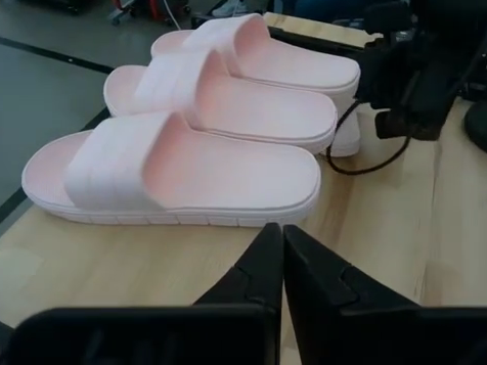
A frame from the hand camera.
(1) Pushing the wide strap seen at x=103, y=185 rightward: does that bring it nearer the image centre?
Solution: Yes.
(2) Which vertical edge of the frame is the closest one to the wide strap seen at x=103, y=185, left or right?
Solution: Left.
